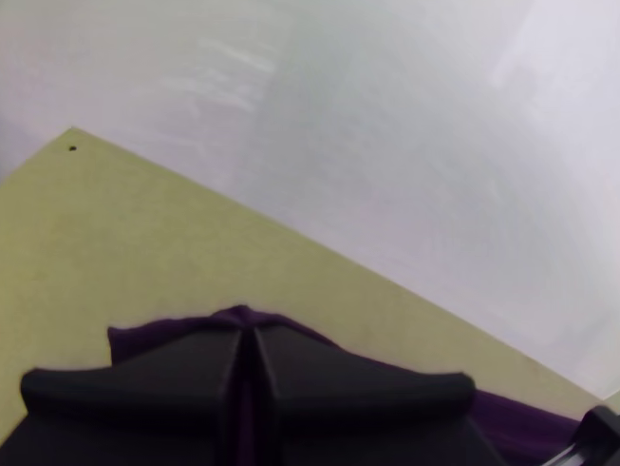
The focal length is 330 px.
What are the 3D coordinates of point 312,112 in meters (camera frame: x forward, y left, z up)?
(0.330, -0.006, 0.126)

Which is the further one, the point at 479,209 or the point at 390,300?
the point at 479,209

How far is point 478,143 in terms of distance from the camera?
12.32 inches

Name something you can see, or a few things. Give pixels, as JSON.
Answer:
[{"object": "shirt", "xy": [241, 315]}]

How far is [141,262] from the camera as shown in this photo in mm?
187

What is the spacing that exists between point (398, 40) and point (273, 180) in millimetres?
218

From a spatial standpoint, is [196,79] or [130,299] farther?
[196,79]

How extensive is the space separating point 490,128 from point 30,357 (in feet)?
1.389

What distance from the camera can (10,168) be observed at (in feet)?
1.516

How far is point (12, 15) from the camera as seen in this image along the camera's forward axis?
25.2 cm

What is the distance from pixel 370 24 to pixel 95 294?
314 millimetres

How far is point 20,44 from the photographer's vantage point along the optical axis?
0.941 feet

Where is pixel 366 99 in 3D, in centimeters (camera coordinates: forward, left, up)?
(31.0, -6.1, 13.3)

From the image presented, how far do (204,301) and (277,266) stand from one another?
64 mm

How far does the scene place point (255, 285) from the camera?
218mm

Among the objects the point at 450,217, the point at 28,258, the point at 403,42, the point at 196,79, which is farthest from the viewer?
the point at 450,217

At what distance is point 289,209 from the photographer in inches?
16.27

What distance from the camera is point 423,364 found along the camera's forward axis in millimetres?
244
